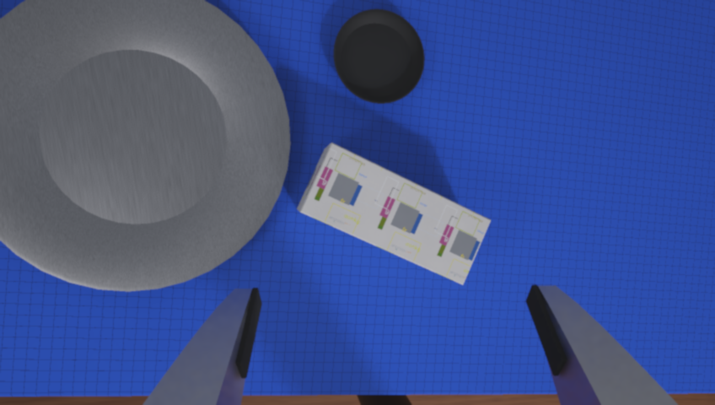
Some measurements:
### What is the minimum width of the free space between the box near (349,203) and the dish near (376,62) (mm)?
48

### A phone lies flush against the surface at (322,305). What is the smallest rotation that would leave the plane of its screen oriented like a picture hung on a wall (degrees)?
90

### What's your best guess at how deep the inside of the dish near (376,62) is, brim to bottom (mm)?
10

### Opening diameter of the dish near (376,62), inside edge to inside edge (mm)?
73

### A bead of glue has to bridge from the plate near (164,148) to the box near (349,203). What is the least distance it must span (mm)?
17

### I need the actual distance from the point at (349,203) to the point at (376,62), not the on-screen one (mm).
128

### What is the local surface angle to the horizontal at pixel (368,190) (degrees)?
0

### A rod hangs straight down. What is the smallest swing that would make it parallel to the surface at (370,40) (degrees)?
90

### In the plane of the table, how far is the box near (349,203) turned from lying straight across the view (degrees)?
25

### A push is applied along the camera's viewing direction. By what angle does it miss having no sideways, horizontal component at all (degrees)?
11

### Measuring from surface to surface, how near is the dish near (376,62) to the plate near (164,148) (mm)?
46

